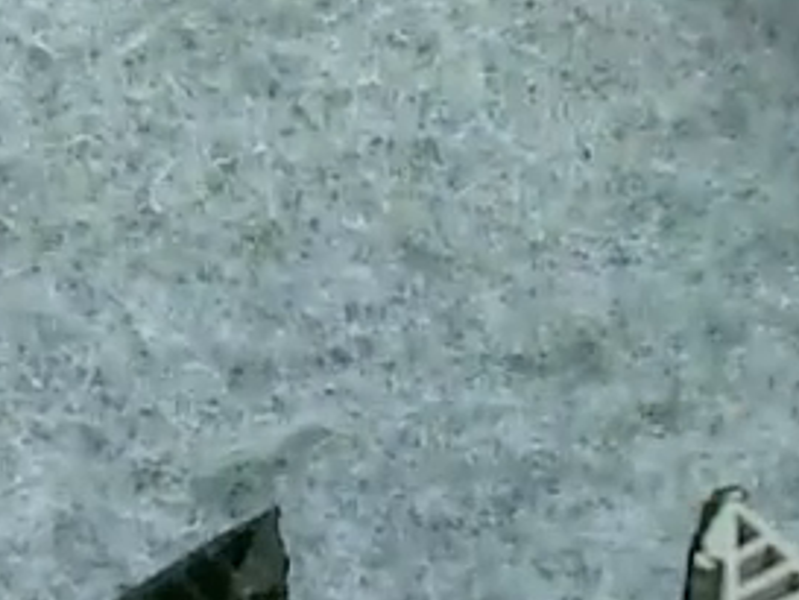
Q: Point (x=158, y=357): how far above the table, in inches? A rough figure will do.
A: 0
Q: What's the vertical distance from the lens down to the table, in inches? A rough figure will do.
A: 6
